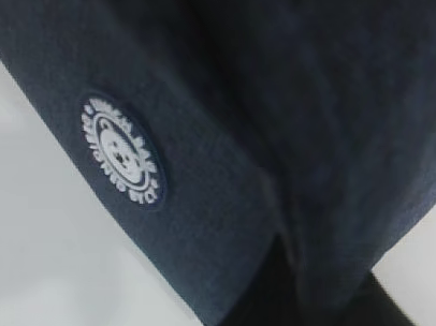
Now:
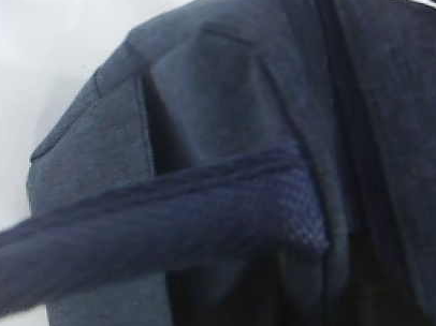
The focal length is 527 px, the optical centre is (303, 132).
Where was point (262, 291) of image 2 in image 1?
on the gripper
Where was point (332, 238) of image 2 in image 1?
moved
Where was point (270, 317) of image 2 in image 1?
on the gripper
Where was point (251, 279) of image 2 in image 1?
on the gripper
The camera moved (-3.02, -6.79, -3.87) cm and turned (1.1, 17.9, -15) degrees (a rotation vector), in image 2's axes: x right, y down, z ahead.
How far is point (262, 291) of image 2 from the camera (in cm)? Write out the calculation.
Match in image 1: it moves with the camera, so can't triangulate
Depth ≈ 9.0 cm
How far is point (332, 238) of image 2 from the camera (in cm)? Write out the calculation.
Match in image 1: it moved, so can't triangulate
Depth ≈ 9.8 cm
